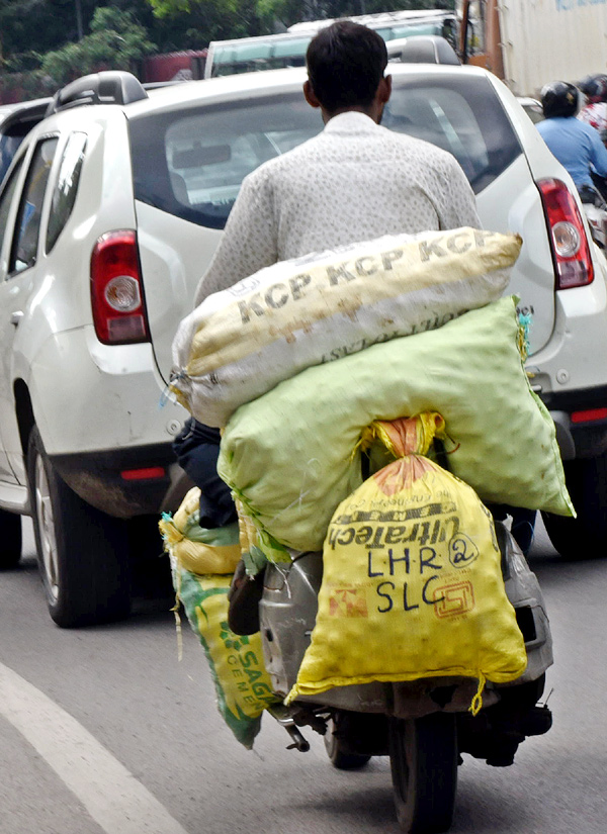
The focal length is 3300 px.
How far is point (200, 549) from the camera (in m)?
7.891
